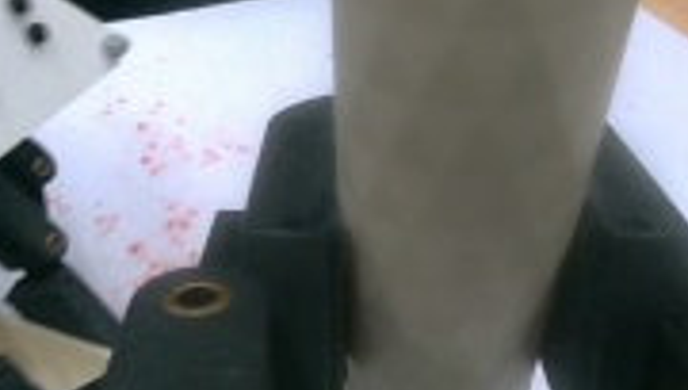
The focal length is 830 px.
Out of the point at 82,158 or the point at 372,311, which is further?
the point at 82,158

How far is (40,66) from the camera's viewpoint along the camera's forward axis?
16.9 cm

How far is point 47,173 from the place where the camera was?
24.4cm

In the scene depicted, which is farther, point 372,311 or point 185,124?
point 185,124

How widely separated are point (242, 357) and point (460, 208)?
22 mm

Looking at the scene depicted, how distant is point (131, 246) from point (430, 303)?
24.4 centimetres

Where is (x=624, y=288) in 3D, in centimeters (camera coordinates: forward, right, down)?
(7.7, 2.6, 0.9)

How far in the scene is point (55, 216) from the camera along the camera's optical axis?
1.042 feet

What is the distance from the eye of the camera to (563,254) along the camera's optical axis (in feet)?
0.27

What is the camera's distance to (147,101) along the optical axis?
37.8 cm

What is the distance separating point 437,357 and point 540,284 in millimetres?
13

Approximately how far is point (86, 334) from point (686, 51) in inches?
14.17

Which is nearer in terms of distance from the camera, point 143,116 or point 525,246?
point 525,246

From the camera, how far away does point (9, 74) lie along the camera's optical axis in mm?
163

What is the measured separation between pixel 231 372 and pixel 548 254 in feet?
0.11

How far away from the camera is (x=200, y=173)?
1.122 feet

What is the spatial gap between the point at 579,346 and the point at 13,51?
12.8cm

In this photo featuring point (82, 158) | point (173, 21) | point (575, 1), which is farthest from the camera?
point (173, 21)

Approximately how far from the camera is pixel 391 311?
8.2 cm

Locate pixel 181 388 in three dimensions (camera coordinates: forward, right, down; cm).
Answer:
(6.2, -1.2, 1.4)

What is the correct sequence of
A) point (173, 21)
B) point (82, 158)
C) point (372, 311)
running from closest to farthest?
point (372, 311)
point (82, 158)
point (173, 21)

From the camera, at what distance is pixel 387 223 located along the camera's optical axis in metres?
0.08

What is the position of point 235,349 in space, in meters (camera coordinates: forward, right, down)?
(0.066, -0.009, 0.012)
